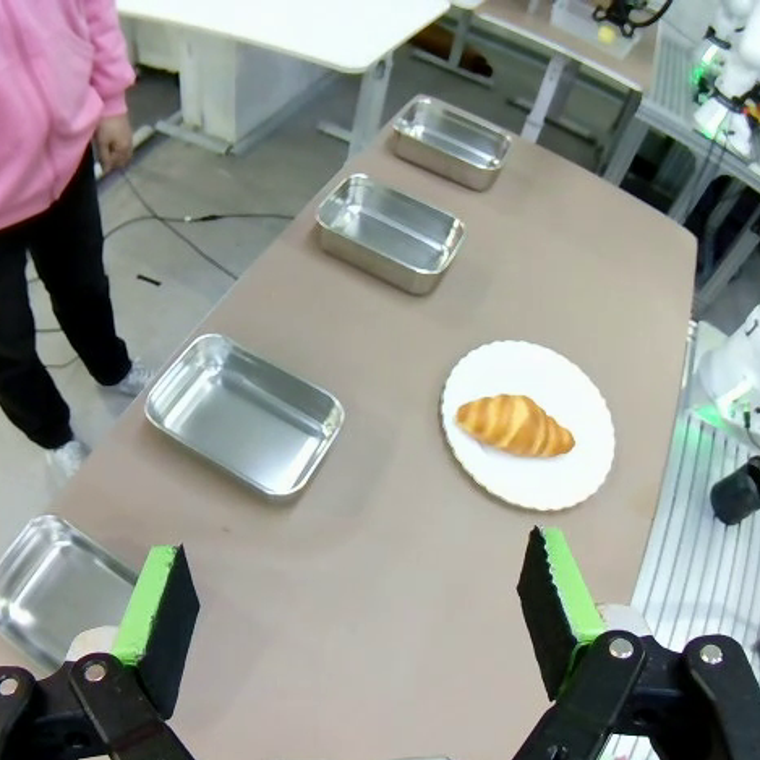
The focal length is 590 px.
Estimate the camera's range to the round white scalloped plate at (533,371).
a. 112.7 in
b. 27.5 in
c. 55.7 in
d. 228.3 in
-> b. 27.5 in
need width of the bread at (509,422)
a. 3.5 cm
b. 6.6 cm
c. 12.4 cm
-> b. 6.6 cm
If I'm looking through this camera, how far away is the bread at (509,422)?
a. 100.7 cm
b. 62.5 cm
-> b. 62.5 cm
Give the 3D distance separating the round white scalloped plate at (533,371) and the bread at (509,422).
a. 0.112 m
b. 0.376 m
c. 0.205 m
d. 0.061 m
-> a. 0.112 m
